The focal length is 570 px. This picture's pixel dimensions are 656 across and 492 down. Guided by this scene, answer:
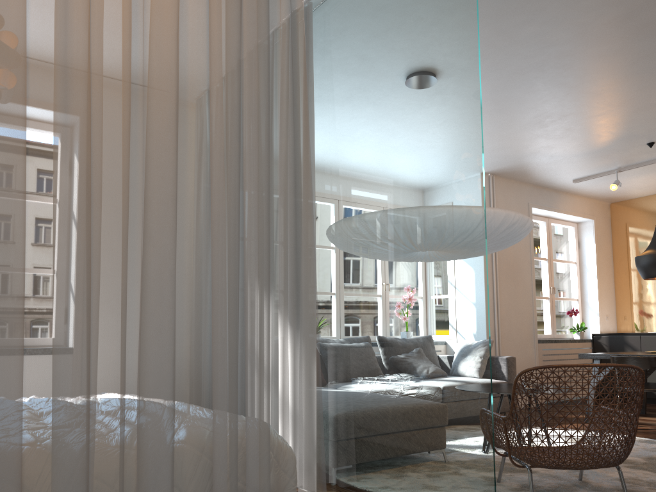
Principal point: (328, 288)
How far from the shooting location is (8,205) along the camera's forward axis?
1245 mm

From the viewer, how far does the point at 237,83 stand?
161 centimetres

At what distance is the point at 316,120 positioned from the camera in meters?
3.27

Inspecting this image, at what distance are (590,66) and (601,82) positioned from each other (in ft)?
1.08

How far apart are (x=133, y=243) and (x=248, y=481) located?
713 mm

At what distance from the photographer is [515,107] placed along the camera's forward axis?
4794 millimetres

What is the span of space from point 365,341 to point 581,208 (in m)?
6.20

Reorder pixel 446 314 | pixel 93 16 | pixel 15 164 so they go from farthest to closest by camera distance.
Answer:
pixel 446 314 > pixel 93 16 > pixel 15 164

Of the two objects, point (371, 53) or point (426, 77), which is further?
point (371, 53)

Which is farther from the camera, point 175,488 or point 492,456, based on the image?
point 492,456

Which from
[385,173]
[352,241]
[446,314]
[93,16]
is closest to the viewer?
[93,16]

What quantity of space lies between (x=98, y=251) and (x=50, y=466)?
19.8 inches

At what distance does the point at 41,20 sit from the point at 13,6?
77 mm

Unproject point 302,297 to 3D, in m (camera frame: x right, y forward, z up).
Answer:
(-0.08, 1.75, -0.03)

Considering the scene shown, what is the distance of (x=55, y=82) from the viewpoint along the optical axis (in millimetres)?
1365

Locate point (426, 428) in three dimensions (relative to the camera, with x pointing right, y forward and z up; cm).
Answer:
(43, 245, -61)

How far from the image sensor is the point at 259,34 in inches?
66.1

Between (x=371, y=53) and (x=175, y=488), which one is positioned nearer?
(x=175, y=488)

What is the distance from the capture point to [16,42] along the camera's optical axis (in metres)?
1.29

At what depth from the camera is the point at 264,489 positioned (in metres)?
1.56

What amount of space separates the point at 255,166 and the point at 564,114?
13.8 ft

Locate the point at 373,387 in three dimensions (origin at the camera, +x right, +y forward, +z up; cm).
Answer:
(22, 275, -48)

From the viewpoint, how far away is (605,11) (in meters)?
3.40
